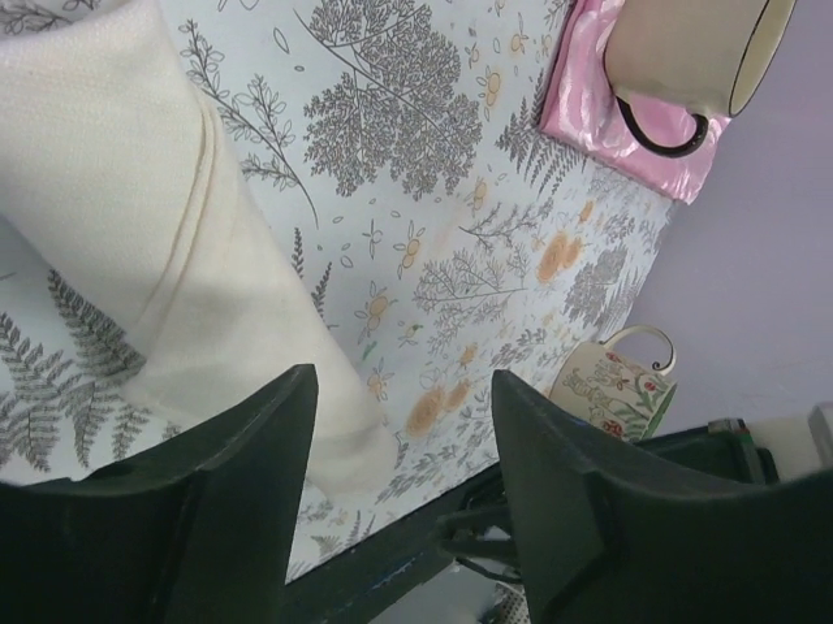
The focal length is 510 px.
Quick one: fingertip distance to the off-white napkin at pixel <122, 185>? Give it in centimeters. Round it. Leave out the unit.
9
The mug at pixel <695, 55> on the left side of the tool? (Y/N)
N
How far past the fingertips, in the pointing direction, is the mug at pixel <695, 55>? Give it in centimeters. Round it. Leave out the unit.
23
